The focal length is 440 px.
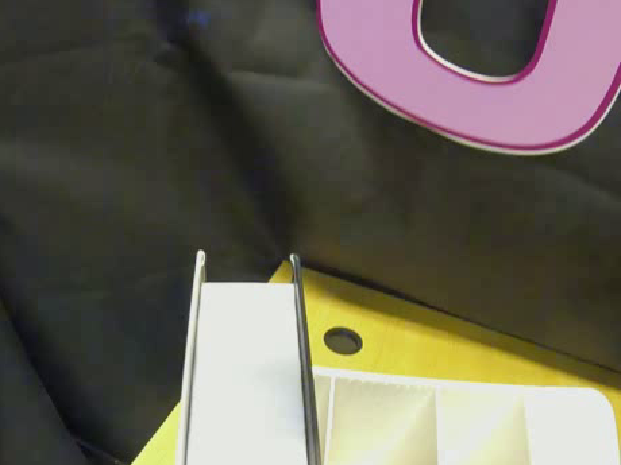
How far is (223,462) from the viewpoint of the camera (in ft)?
0.320

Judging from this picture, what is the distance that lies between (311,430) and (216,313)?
0.059m

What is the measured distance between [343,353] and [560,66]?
15.96 inches

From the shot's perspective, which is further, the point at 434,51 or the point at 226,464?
the point at 434,51

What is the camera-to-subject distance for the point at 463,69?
0.341m

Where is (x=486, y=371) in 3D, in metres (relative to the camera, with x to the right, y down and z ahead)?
(0.226, 0.187, 0.483)

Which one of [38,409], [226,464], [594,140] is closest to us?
[226,464]

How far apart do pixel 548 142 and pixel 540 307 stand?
0.255m

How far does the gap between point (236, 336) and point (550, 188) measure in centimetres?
35.9

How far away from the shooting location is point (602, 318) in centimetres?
44.0

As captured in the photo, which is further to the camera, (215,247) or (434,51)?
(215,247)

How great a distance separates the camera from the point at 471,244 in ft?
1.515

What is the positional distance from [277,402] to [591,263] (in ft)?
1.428

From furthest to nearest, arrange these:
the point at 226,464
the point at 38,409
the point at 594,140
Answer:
the point at 38,409 → the point at 594,140 → the point at 226,464

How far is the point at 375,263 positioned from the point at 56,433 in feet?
1.736

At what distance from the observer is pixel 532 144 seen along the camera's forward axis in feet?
1.129

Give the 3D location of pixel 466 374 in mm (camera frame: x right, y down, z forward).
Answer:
(195, 186, 474)

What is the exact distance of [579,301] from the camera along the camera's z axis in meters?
0.445

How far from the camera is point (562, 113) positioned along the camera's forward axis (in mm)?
310

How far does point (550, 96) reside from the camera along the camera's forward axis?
0.305m

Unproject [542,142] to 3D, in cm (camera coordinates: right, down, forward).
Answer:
(20.5, -9.7, 33.7)

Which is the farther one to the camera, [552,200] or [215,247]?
[215,247]

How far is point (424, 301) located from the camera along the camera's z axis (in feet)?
1.839
